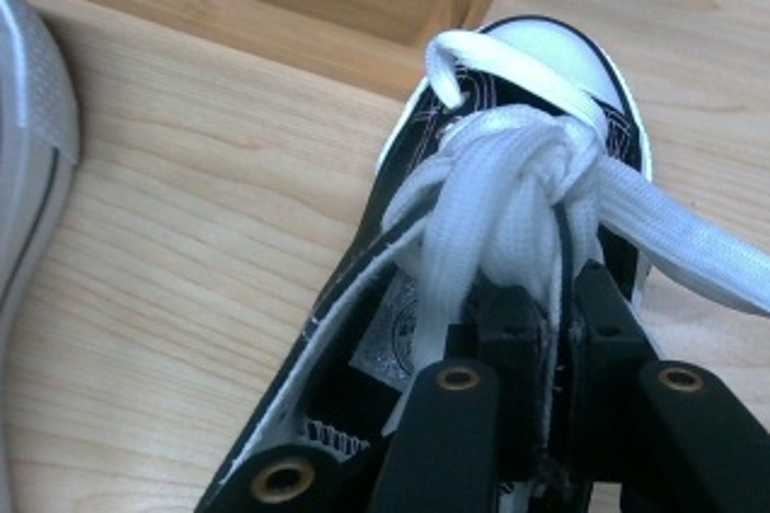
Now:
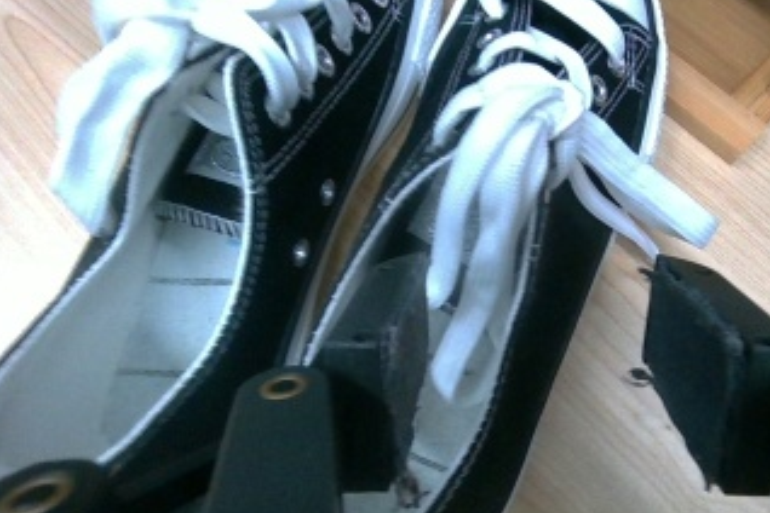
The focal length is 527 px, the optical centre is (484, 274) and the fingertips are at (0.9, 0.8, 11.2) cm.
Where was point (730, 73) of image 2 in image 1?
[405, 28]
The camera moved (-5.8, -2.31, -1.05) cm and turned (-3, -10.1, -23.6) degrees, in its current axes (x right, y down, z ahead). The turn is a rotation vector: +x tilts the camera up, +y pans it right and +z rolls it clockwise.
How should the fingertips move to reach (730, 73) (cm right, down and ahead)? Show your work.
Same point in image 1: (405, 28)
Lens distortion: small
Corrected for the turn = (405, 28) rotated by (3, 10.1, 23.6) degrees = (609, 0)
Disparity in x = 609 - 730 = -121 px
Pixels from centre = 609 - 484 = 125 px
Depth = (focal length * move right - pixels from centre * move ahead) / disparity = (527 * (-5.8) - 125 * (-1.05)) / (-121) = (-3056.6 - (-131.25)) / (-121) = -2925.35 / (-121) = 24.2 cm
Right of the camera = (x - centre x) * depth / focal length = (730 - 484) * 24.2 / 527 = 11.3 cm
Down from the camera = (y - centre y) * depth / focal length = (73 - 274) * 24.2 / 527 = -9.2 cm
Offset = (right, down, depth) - fingertips = (11.3, -9.2, 24.2) - (0.9, 0.8, 11.2) = (10.4, -10.0, 13.0) cm
Between the fingers? no
